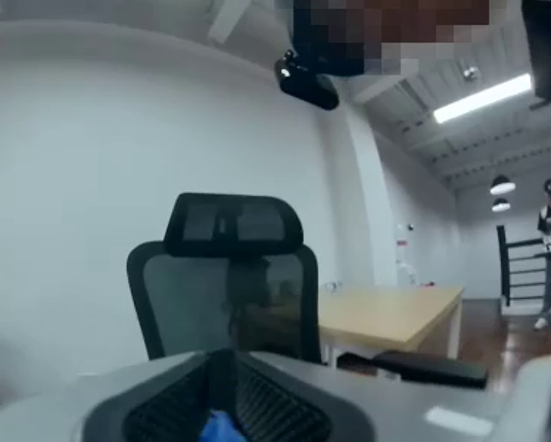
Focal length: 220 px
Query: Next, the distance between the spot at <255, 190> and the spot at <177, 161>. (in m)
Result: 0.515 m.
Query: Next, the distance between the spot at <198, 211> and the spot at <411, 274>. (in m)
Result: 2.688 m.
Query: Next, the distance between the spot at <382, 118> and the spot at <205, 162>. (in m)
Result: 2.796 m.
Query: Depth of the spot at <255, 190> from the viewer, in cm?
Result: 141.3 cm.
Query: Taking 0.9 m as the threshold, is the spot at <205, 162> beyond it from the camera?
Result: Yes.
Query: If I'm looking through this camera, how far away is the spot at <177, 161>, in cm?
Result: 112.5 cm.
